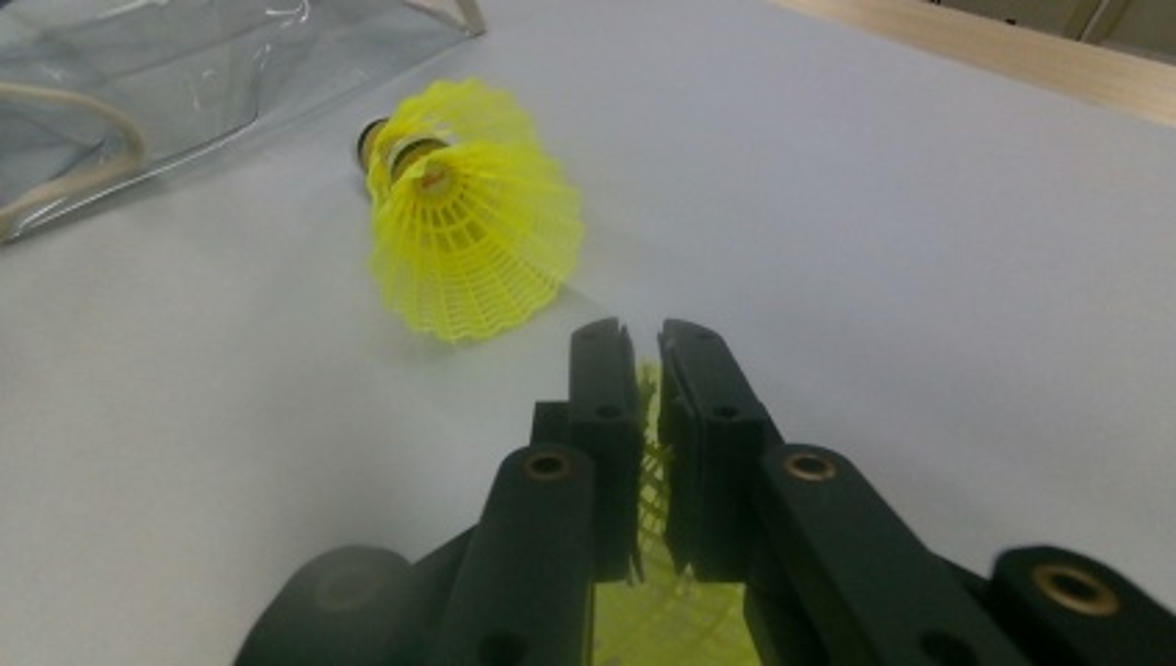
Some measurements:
gripper aperture needed for the shuttlecock @ <475, 201>? Round it.
Answer: 7 cm.
What's the distance from my viewpoint to the shuttlecock @ <475, 201>? Round it.
Answer: 22 cm.
